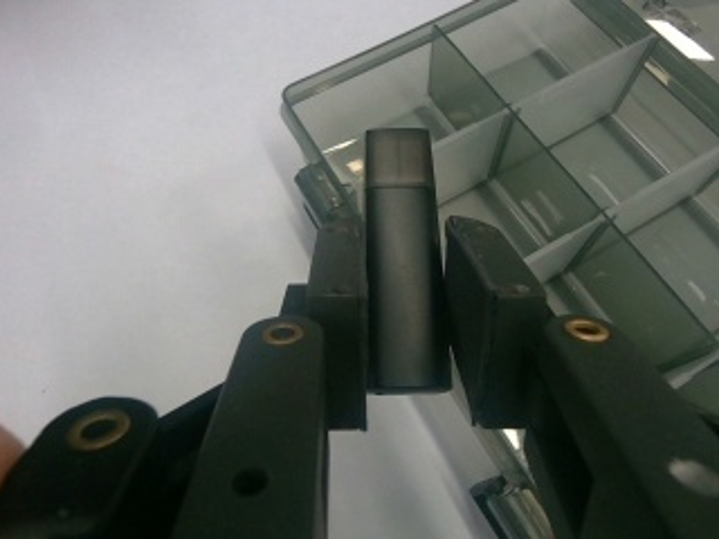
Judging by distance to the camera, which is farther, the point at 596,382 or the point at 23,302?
the point at 23,302

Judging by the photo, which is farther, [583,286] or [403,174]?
[583,286]

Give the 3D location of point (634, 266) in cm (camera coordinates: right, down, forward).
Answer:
(8.2, -0.1, 14.3)

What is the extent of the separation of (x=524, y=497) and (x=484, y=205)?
0.110 meters

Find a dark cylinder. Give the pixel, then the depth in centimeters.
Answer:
[405,259], 10.7 centimeters

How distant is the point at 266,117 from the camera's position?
220 mm

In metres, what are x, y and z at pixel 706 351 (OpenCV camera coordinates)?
(0.095, 0.022, 0.131)

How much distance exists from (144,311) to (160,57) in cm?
13.1

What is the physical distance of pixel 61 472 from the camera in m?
0.055

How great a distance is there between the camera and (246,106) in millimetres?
224

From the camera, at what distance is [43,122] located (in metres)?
0.229

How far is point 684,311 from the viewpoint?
0.431 feet

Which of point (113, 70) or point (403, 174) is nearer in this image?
point (403, 174)

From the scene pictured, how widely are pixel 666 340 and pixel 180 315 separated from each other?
0.167m

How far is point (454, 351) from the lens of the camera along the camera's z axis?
9.6 centimetres

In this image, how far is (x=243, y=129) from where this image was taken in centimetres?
21.9

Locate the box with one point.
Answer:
[614,192]

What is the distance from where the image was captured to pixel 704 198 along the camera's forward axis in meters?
0.186

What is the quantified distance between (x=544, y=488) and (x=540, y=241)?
0.420 feet
